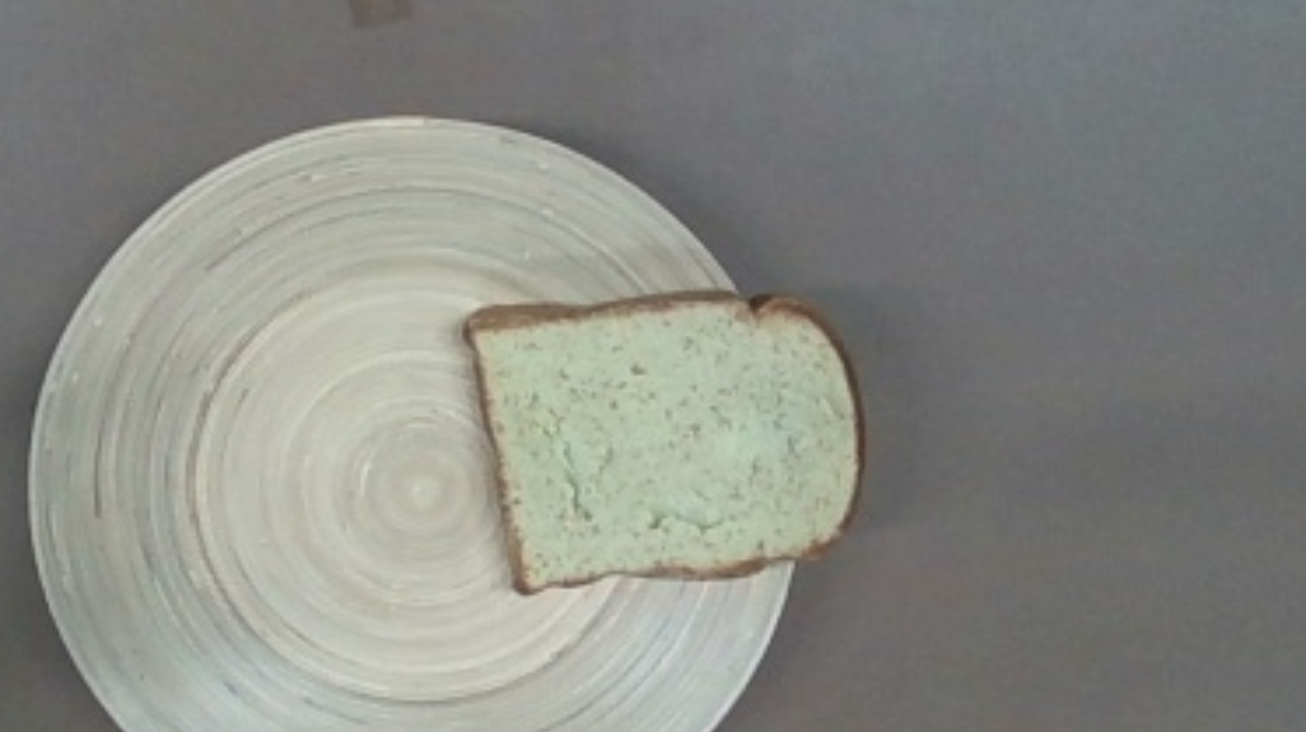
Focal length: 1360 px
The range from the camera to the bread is 51.9 centimeters.
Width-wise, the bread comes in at 13.9 centimeters.
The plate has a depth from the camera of 56.5 centimeters.
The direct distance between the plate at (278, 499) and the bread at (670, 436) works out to 16.5 centimeters.
